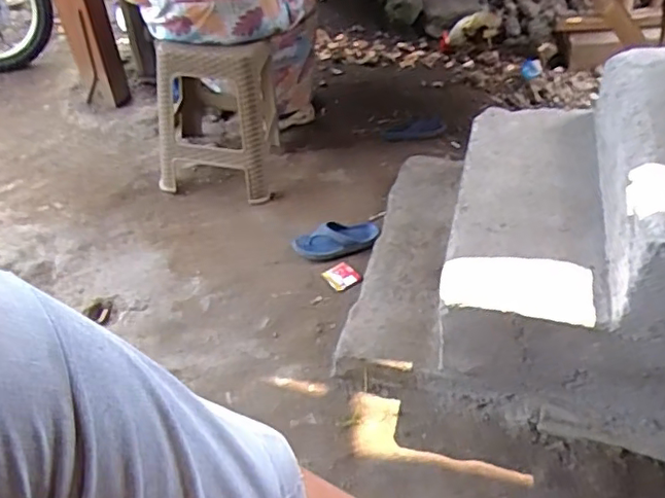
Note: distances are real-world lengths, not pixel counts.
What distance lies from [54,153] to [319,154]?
38.05 inches

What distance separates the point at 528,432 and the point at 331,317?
57.1 cm

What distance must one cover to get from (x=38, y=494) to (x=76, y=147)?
2.239m

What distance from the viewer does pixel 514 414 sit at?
52.84 inches

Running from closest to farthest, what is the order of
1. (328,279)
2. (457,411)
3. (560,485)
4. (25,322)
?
(25,322) → (560,485) → (457,411) → (328,279)

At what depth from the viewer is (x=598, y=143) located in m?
1.660

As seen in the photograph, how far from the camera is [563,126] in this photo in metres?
1.737

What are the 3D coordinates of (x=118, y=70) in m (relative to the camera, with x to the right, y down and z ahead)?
(-0.830, -0.694, 2.403)

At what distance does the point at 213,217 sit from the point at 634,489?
1381 mm

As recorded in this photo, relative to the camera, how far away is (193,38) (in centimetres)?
181.8

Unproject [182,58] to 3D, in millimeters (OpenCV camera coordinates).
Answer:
(-432, -551, 1782)

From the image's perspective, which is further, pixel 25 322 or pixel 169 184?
pixel 169 184

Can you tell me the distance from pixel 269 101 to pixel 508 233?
1133 millimetres

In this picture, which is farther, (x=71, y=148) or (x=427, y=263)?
(x=71, y=148)

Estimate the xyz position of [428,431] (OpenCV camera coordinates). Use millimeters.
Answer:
(211, 399, 1360)

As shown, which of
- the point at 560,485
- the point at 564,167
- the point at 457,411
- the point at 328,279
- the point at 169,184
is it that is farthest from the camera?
the point at 169,184

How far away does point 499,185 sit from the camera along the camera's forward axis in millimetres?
1552

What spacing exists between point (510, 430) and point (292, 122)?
1.606 metres

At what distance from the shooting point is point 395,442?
4.394 feet

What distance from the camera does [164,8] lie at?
1724 millimetres

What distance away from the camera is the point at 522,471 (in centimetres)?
126.9

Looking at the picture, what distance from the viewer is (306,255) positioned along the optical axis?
183.7 cm
